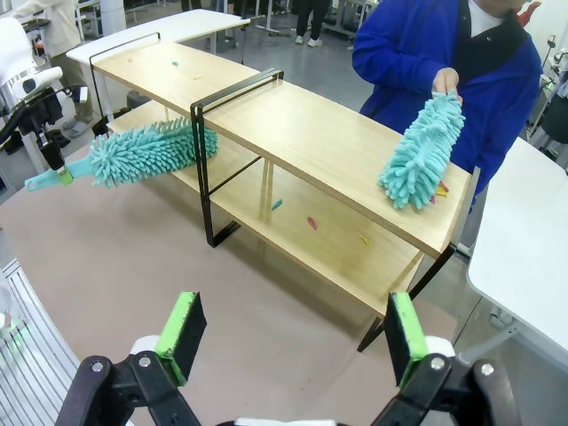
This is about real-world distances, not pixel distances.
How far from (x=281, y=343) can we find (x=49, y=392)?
0.602m

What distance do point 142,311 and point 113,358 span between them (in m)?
0.121

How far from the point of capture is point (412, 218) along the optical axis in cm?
37.8

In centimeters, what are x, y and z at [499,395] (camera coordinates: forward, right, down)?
(6.7, 6.1, 5.0)

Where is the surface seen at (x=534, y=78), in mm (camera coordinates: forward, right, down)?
(496, 544, -306)

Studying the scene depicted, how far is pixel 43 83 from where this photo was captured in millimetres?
394

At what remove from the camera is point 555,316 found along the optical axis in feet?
2.198

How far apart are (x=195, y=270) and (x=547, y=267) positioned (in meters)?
1.058

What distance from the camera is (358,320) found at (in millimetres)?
639

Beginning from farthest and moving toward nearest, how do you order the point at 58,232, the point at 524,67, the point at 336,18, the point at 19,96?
the point at 336,18 > the point at 58,232 > the point at 524,67 > the point at 19,96

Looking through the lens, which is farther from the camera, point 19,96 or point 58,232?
point 58,232

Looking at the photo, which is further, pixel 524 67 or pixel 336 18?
pixel 336 18

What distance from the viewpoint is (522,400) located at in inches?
44.48

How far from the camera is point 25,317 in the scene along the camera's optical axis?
0.656 metres

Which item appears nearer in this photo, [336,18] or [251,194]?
[251,194]

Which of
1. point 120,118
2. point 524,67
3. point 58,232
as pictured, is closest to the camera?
point 524,67

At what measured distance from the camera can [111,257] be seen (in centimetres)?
67.3

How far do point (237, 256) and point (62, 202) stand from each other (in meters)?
0.542

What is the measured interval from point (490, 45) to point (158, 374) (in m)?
0.747

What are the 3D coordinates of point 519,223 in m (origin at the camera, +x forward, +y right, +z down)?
(0.910, 0.820, 0.014)

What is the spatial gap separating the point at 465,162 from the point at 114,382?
78.8 centimetres

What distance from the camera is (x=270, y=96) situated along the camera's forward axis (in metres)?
0.534

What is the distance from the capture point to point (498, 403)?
0.064 m
